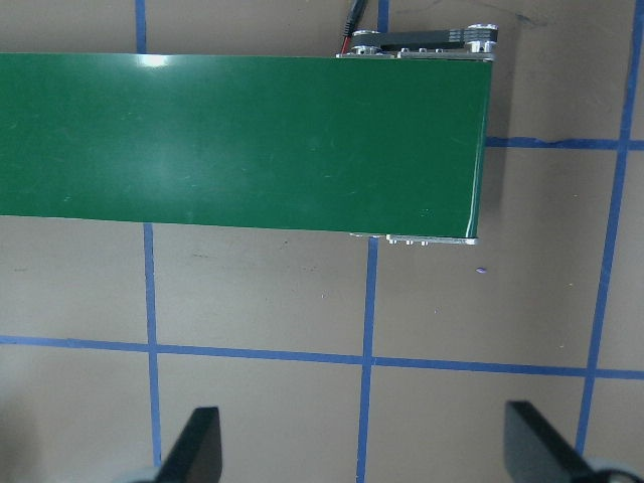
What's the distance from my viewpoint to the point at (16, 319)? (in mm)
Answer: About 544 millimetres
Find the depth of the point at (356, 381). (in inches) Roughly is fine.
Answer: About 21 inches
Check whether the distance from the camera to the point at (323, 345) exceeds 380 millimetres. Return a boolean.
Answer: True
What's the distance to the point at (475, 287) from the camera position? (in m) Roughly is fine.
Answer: About 0.50 metres
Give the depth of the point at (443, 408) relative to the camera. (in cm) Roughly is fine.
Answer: About 53 centimetres
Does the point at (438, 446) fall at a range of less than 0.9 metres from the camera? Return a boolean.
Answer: True
